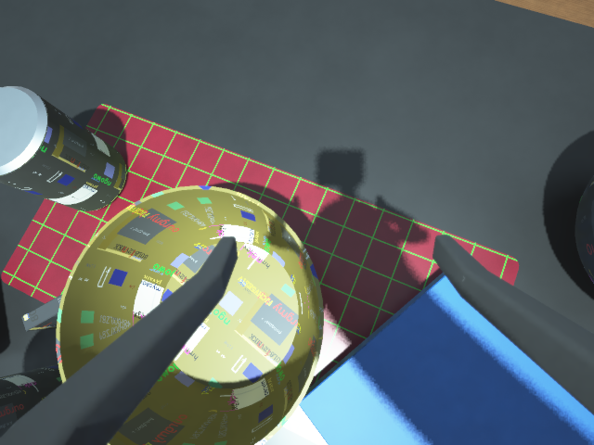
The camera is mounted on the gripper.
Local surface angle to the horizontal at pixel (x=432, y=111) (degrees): 0
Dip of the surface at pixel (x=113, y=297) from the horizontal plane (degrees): 77
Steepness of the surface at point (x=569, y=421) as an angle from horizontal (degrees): 0
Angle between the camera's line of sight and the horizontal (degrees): 76
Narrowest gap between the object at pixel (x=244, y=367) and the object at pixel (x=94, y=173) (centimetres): 7.5
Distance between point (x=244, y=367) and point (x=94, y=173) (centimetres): 21.9
